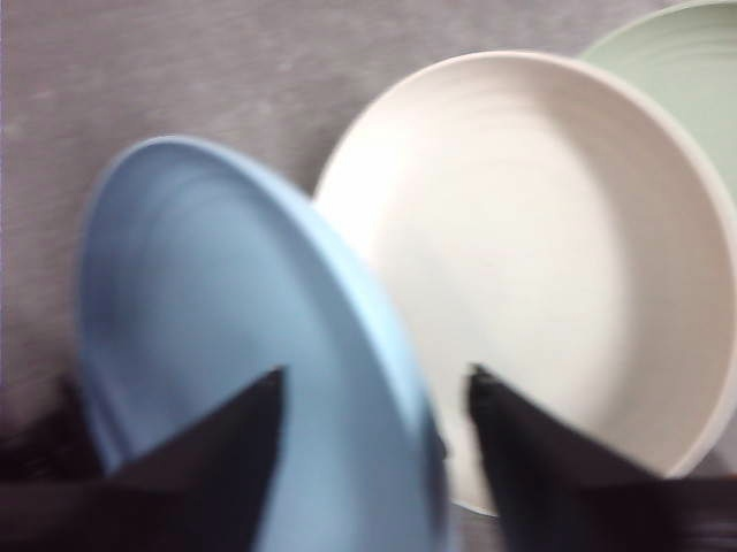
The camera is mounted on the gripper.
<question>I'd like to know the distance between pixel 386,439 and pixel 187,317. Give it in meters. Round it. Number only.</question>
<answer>0.09</answer>
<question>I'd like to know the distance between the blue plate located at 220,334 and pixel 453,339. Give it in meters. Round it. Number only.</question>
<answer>0.13</answer>
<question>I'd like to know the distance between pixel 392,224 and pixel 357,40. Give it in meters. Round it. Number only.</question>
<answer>0.23</answer>
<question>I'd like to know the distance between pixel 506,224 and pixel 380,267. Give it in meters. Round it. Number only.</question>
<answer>0.07</answer>
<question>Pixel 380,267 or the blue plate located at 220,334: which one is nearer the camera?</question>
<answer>blue plate located at 220,334</answer>
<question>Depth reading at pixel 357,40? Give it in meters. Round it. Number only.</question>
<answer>0.43</answer>
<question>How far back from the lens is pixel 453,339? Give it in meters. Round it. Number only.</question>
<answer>0.27</answer>
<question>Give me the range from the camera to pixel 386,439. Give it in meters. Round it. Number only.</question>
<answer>0.14</answer>
